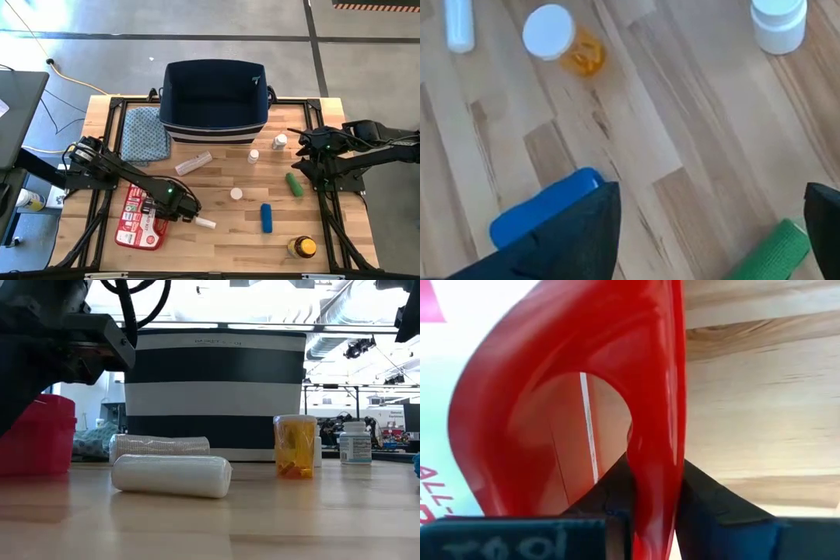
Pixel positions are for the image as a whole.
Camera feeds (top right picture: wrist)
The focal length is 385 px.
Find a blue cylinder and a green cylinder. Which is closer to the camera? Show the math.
Blue cylinder: at (544, 207), depth ≈ 33.0 cm
Green cylinder: at (756, 279), depth ≈ 27.6 cm
Depths: 27.6 < 33.0
Closer to the camera: green cylinder
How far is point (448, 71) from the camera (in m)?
0.42
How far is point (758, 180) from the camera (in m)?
0.31
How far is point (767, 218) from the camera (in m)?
0.31
